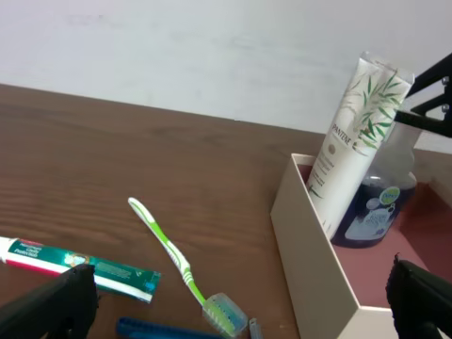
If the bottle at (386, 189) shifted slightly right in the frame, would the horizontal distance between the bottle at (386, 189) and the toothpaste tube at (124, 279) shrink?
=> no
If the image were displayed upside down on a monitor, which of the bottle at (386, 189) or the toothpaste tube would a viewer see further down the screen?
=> the bottle
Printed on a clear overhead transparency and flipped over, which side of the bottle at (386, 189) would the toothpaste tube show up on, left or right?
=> right
